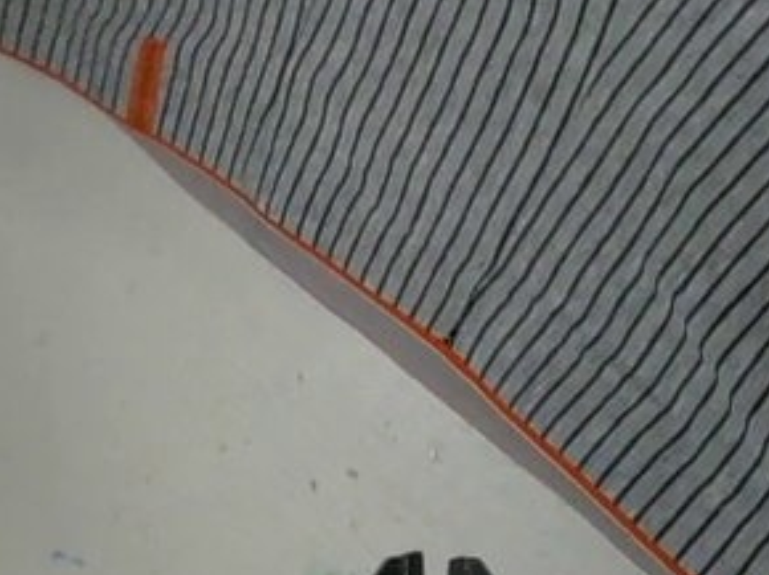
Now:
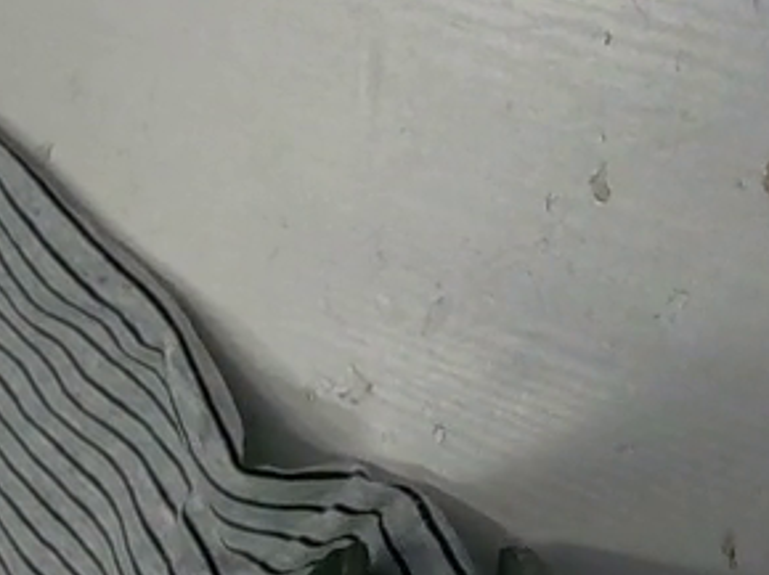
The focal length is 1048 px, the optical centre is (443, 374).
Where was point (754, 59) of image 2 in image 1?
out of view
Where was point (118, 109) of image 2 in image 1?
out of view
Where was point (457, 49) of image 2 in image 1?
out of view
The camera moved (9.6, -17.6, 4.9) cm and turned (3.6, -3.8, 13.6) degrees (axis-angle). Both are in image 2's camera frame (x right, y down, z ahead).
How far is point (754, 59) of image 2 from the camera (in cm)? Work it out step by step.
In image 1: out of view, so can't triangulate
Estimated depth: about 12.3 cm
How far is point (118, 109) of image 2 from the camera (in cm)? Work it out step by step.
In image 1: out of view, so can't triangulate
Estimated depth: about 17.3 cm
